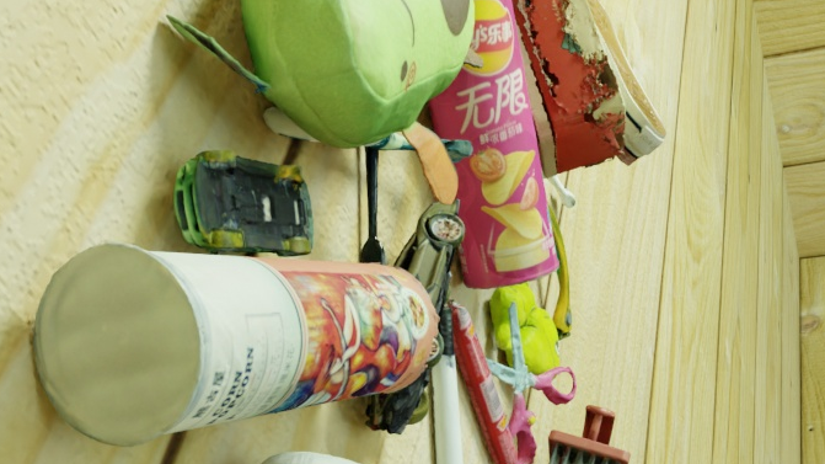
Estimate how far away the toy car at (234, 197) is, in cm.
50.8
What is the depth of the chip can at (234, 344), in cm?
49.1
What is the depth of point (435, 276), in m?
0.636
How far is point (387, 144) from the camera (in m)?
0.633
